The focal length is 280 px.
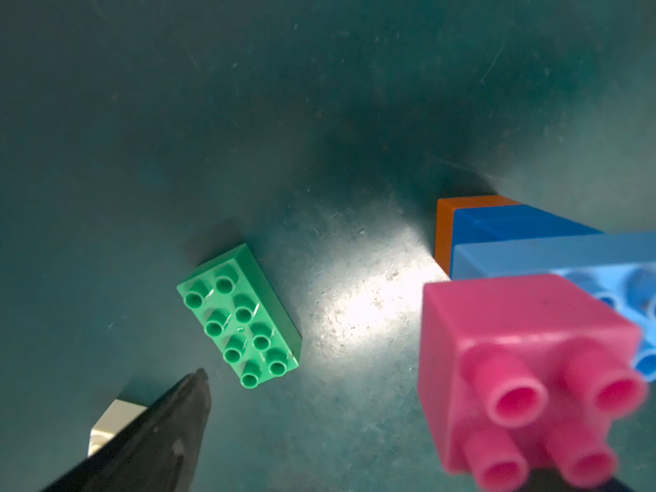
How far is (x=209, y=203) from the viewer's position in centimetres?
13.5

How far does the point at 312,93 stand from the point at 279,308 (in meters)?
0.097

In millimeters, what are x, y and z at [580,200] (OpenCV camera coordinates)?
(122, -21, 127)

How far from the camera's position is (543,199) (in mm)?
127

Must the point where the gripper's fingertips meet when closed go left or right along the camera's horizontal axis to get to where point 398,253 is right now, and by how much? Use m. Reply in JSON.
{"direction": "right", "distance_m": 0.031}

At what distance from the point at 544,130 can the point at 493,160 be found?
0.024m

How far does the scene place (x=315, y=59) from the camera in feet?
0.368

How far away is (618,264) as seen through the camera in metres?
0.060

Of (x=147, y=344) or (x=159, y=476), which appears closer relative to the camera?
(x=159, y=476)

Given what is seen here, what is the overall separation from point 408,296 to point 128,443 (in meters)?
0.122

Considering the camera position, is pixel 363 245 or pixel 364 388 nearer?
pixel 363 245

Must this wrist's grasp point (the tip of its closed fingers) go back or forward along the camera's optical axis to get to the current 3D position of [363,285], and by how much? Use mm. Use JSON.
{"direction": "forward", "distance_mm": 50}

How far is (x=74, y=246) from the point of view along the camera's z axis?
14.5 centimetres

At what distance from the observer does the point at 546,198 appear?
127mm

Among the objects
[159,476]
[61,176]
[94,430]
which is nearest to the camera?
[159,476]

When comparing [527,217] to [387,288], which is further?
[387,288]

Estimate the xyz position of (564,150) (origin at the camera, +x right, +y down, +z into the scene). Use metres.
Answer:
(0.108, -0.041, 0.120)

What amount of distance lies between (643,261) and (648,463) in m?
0.242

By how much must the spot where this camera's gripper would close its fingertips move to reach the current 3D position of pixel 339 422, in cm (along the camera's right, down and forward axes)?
(0.3, 5.8, 8.4)

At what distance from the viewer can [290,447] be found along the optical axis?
18.9 centimetres

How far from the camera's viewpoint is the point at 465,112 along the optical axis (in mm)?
116

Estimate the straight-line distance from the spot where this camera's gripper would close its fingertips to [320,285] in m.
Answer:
0.060

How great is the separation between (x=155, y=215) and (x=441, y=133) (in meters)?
0.140

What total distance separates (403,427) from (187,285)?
15.6 cm

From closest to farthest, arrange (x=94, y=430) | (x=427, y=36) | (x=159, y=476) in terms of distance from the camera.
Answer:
(x=159, y=476) < (x=427, y=36) < (x=94, y=430)

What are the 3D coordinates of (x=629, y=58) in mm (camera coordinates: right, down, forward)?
(126, -73, 107)

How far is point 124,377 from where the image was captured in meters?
0.173
